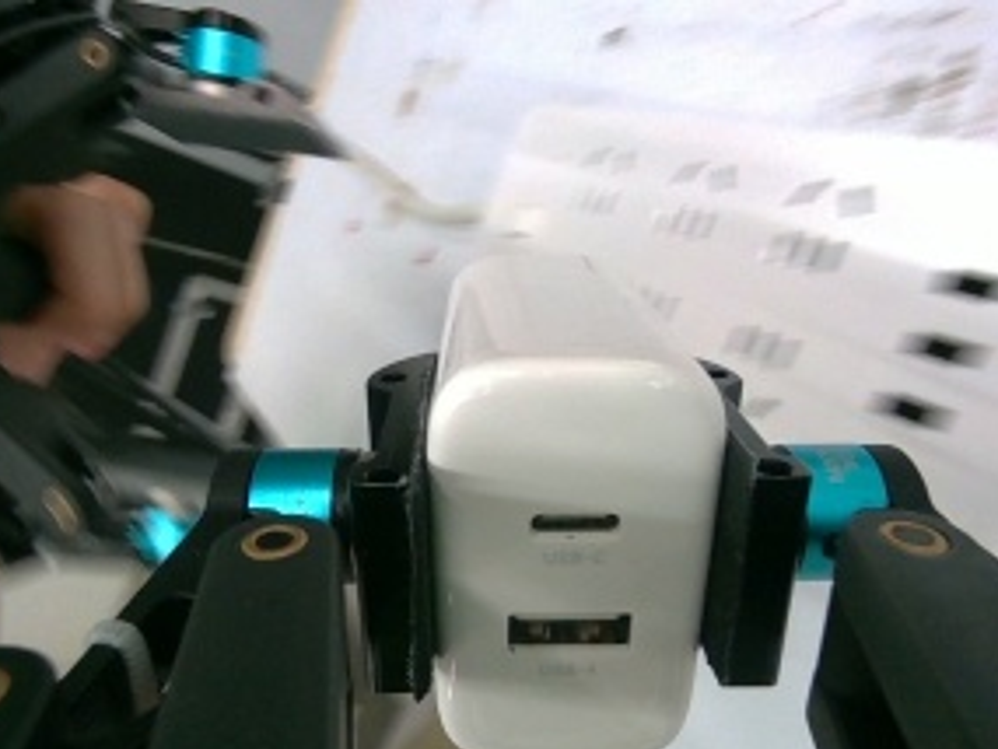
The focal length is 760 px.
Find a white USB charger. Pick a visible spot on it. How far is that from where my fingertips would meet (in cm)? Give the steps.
Where the fingertips would meet: at (531, 477), depth ≈ 11.2 cm
White USB charger: at (572, 579), depth ≈ 9.0 cm
Forward = object depth - fingertip depth = 9.0 - 11.2 = -2.2 cm
Right of the fingertips ≈ 0.3 cm
Down from the fingertips ≈ 1.0 cm
Straight-line distance = √(forward² + right² + down²) = √((-2.2)² + 0.3² + 1.0²) = 2.4 cm
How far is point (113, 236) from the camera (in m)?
0.207
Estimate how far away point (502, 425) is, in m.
0.083
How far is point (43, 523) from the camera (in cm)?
17.4
